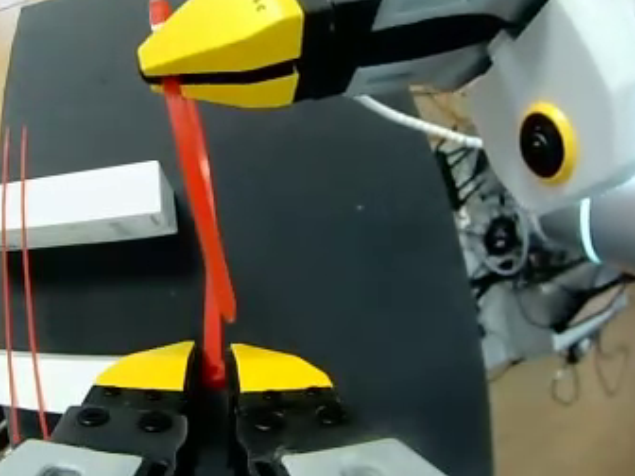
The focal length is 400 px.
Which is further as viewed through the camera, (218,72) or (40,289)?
(40,289)

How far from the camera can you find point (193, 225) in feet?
1.71

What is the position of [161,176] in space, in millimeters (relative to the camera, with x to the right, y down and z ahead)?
(-180, -70, 436)

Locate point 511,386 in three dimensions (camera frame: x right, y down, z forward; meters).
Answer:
(0.770, 0.583, 1.345)

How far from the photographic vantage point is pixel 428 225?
22.77 inches

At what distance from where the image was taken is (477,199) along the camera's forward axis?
49.70 inches

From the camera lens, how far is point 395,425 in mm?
506

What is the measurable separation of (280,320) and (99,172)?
29.1 centimetres

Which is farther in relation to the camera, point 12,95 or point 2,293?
point 12,95

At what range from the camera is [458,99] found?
63.16 inches

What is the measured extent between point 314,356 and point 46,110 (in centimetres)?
56.1

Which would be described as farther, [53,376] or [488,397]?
[488,397]

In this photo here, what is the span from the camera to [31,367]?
0.34 metres

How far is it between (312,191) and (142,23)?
0.42 meters

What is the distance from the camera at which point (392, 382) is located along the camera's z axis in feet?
1.71

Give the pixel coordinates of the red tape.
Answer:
(214,254)

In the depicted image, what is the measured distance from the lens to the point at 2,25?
132.6 centimetres

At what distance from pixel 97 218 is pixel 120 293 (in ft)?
0.44

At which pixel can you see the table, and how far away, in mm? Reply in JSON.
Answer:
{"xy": [361, 254], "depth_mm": 553}
